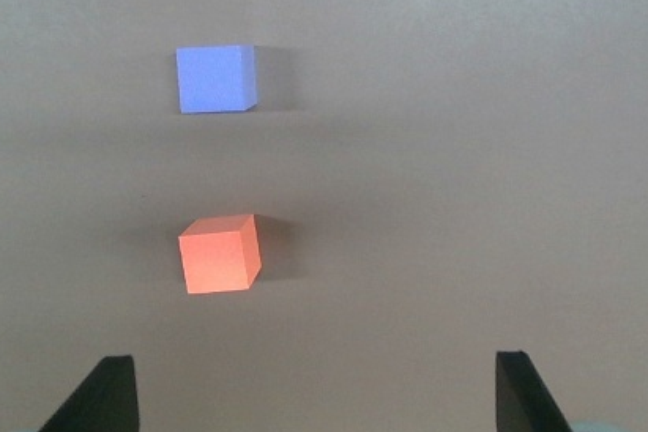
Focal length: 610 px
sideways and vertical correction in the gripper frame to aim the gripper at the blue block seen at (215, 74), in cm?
You'd move 11.5 cm left and 7.4 cm up.
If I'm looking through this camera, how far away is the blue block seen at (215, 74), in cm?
About 55.9 cm.
